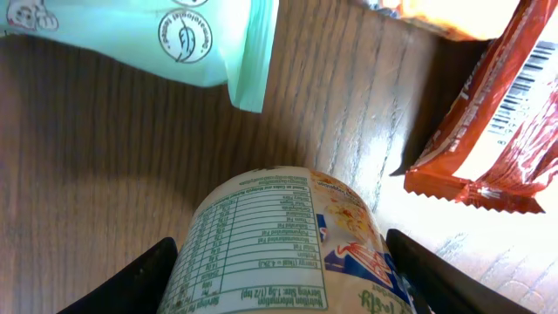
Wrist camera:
Operator: Depth estimate for the snack cup at pixel [280, 235], please. Give it in cm.
Robot: 6.7
Operator: In this picture, how far from the camera is the spot at pixel [543, 91] (cm)?
Robot: 9.1
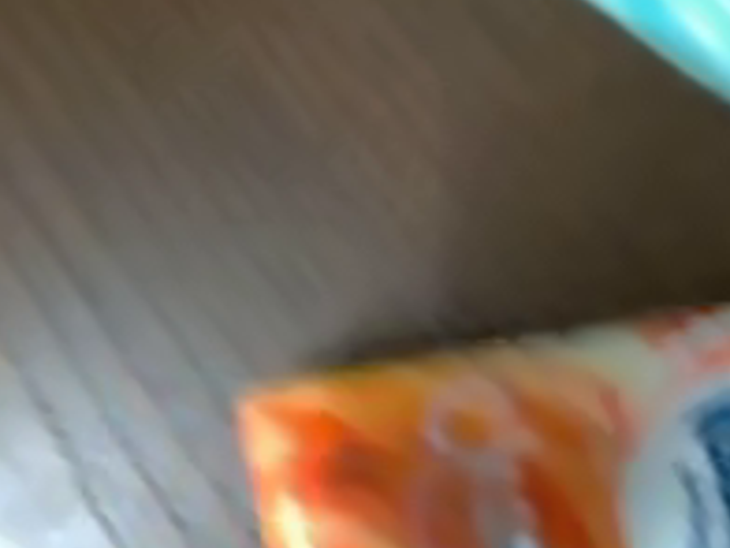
Operator: Depth estimate for the spot at pixel [191, 490], please. Give it in cm.
Robot: 19.2
Operator: In this picture, how far from the camera is the spot at pixel [68, 356] (cm)?
Robot: 19.5
